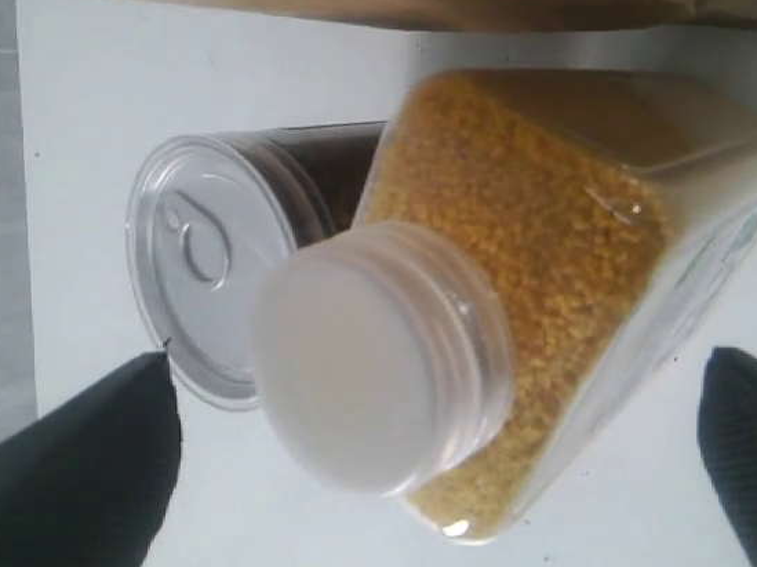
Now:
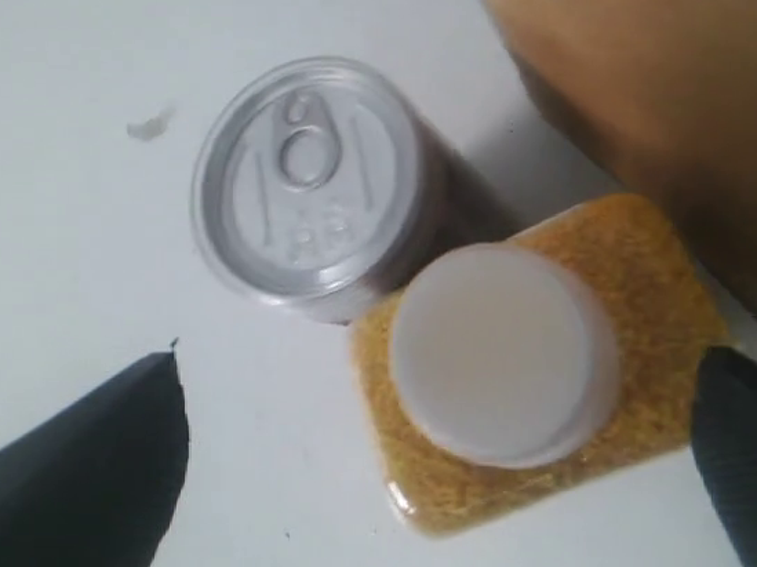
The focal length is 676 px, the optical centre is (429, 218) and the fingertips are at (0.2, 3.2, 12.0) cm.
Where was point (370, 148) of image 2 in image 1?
[236, 203]
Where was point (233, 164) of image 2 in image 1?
[173, 303]
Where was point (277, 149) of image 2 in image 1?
[184, 262]
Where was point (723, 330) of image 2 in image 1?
[582, 162]
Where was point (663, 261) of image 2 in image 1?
[488, 131]
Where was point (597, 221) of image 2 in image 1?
[412, 133]
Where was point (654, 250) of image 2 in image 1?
[474, 126]
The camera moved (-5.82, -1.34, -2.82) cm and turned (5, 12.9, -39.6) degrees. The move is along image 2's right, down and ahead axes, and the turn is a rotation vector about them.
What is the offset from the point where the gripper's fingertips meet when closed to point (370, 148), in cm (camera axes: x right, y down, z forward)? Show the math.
Same point in image 1: (236, 203)
Lens distortion: small
Corrected for the turn = (236, 203) rotated by (-5, -12.9, 39.6) degrees = (112, 76)
Disparity in x = 112 - 370 = -258 px
Pixels from centre = 112 - 429 = -317 px
Depth = (focal length * move right - pixels from centre * move ahead) / disparity = (676 * (-5.82) - (-317) * (-2.82)) / (-258) = (-3934.32 - 893.94) / (-258) = -4828.26 / (-258) = 18.7 cm
Right of the camera = (x - centre x) * depth / focal length = (370 - 429) * 18.7 / 676 = -1.6 cm
Down from the camera = (y - centre y) * depth / focal length = (148 - 218) * 18.7 / 676 = -1.9 cm
From the fingertips = (right, down, depth) - fingertips = (-1.6, -1.9, 18.7) - (0.2, 3.2, 12.0) = (-1.8, -5.1, 6.7) cm
Would the fingertips close on that exact spot? no
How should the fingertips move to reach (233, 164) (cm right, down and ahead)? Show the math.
Same point in image 1: (173, 303)
Lens distortion: small
Corrected for the turn = (173, 303) rotated by (-5, -12.9, 39.6) degrees = (-26, 111)
Disparity in x = -26 - 233 = -259 px
Pixels from centre = -26 - 429 = -455 px
Depth = (focal length * move right - pixels from centre * move ahead) / disparity = (676 * (-5.82) - (-455) * (-2.82)) / (-259) = (-3934.32 - 1283.1) / (-259) = -5217.42 / (-259) = 20.1 cm
Right of the camera = (x - centre x) * depth / focal length = (233 - 429) * 20.1 / 676 = -5.8 cm
Down from the camera = (y - centre y) * depth / focal length = (164 - 218) * 20.1 / 676 = -1.6 cm
From the fingertips = (right, down, depth) - fingertips = (-5.8, -1.6, 20.1) - (0.2, 3.2, 12.0) = (-6.0, -4.8, 8.1) cm
Would the fingertips close on that exact spot? no
